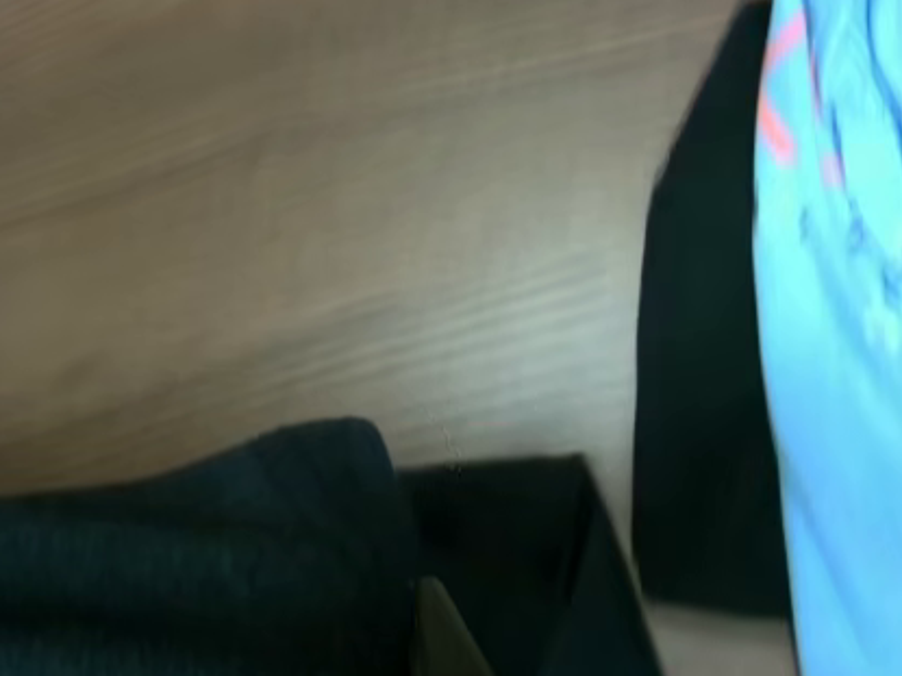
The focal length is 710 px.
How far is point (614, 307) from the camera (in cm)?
30.2
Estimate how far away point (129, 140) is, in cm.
38.1
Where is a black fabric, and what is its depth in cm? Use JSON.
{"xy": [709, 527], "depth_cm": 27.6}
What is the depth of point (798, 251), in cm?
27.3
